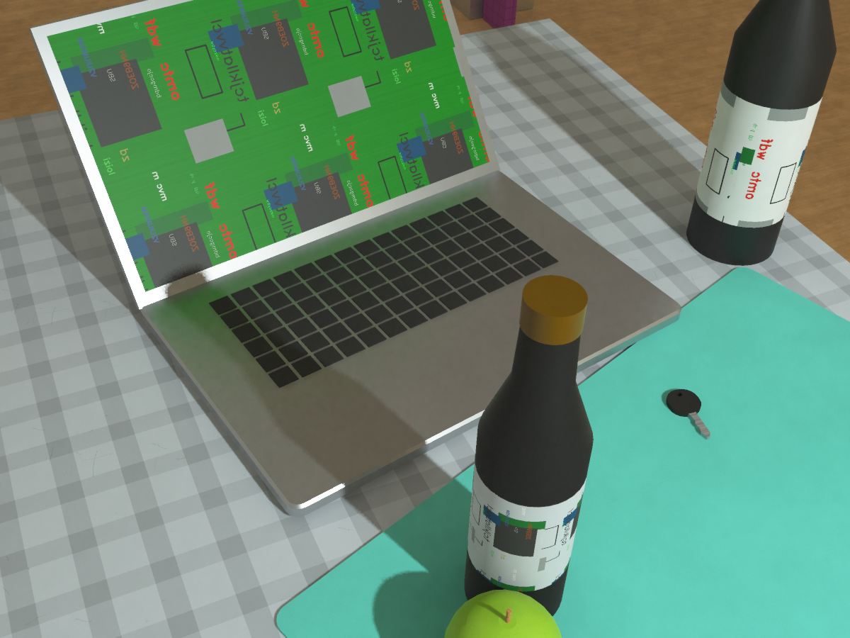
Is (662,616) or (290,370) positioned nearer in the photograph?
(662,616)

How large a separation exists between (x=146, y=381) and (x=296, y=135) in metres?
0.24

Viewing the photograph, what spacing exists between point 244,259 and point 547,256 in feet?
0.82

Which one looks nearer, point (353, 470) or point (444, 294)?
point (353, 470)

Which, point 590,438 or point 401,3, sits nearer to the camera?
point 590,438

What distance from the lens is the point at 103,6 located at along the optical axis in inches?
126.82

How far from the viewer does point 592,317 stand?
788 millimetres

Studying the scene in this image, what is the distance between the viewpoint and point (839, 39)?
3.18 meters

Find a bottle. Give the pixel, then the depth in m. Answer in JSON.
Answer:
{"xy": [533, 454], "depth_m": 0.499}

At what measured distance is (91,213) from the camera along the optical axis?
0.90 m

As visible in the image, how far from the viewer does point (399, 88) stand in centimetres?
88.7

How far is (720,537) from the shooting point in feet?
2.13

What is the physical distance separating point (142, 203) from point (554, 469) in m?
0.43

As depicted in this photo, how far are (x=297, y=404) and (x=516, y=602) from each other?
237 mm

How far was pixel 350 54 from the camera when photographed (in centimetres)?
86.3

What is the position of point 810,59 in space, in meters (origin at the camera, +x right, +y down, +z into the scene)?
(0.282, -0.190, 0.742)

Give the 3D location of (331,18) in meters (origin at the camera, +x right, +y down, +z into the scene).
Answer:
(-0.078, -0.253, 0.853)

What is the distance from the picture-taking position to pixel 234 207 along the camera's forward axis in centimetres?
81.7
